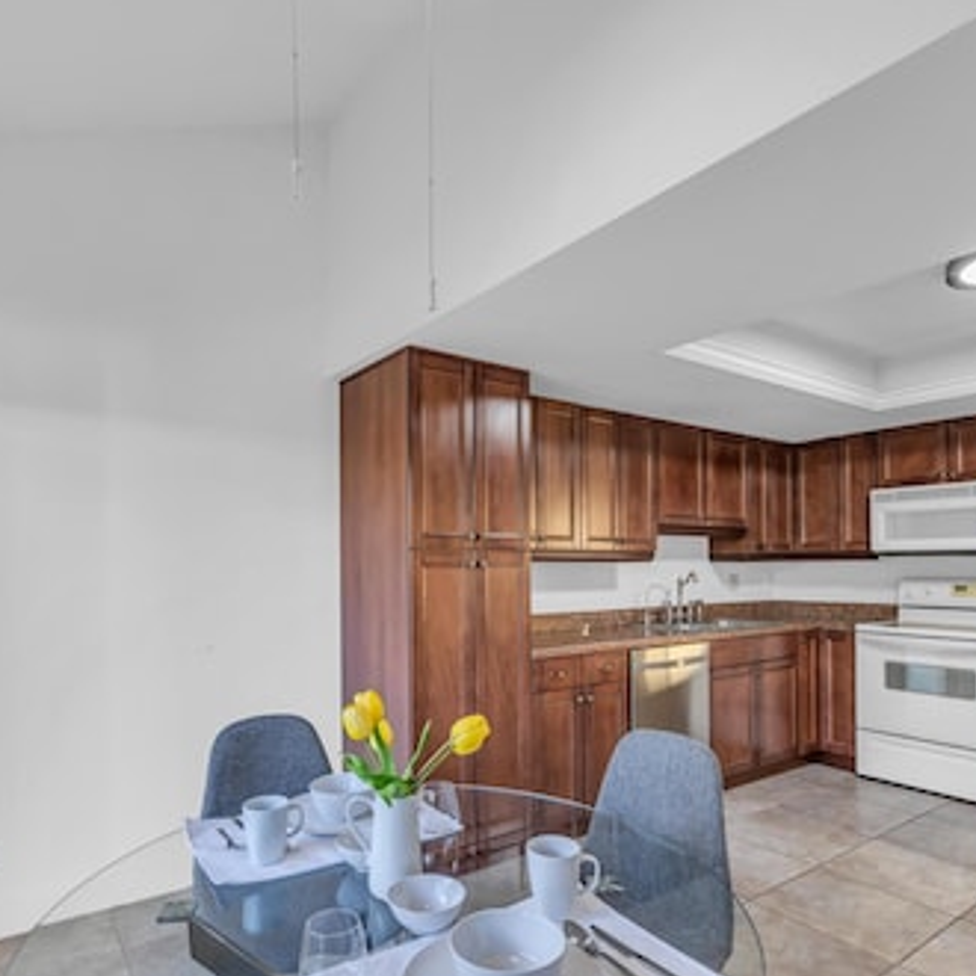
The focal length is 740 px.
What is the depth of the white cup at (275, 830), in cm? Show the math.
Endpoints: (271, 794), (271, 865)
Actual size ~ 15.1 cm
Size in the image = 865 - 794 = 71 px
Depth = focal length * actual size / size in the image = 740 * 15.1 / 71 = 157.4 cm
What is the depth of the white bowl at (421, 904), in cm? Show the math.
Endpoints: (385, 901), (466, 901)
Actual size ~ 13.8 cm
Size in the image = 466 - 385 = 81 px
Depth = focal length * actual size / size in the image = 740 * 13.8 / 81 = 126.1 cm
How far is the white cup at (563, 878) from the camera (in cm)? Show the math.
Endpoints: (560, 834), (560, 923)
Actual size ~ 15.1 cm
Size in the image = 923 - 834 = 89 px
Depth = focal length * actual size / size in the image = 740 * 15.1 / 89 = 125.6 cm
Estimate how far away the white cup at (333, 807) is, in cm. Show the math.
Endpoints: (334, 773), (334, 835)
Actual size ~ 14.3 cm
Size in the image = 835 - 773 = 62 px
Depth = focal length * actual size / size in the image = 740 * 14.3 / 62 = 170.7 cm
